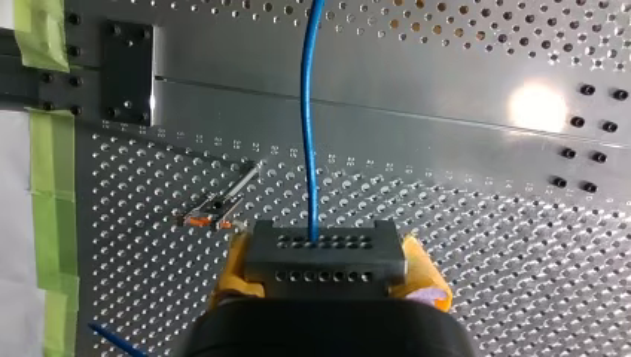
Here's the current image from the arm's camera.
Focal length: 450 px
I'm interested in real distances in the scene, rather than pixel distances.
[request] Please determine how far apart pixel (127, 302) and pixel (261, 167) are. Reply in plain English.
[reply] distance from pixel (127, 302) to pixel (261, 167) is roughly 236 millimeters
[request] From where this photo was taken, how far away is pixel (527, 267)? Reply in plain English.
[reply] Pixel (527, 267) lies at roughly 477 millimeters from the camera.
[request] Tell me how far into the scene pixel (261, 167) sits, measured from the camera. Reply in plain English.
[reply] From the lens, pixel (261, 167) is about 470 millimeters away.
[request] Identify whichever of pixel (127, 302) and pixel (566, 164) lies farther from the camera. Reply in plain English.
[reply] Comparing pixel (127, 302) with pixel (566, 164), the object at greater depth is pixel (127, 302).
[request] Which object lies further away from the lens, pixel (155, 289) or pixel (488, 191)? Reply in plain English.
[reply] Of pixel (155, 289) and pixel (488, 191), the more remote from the camera is pixel (155, 289).
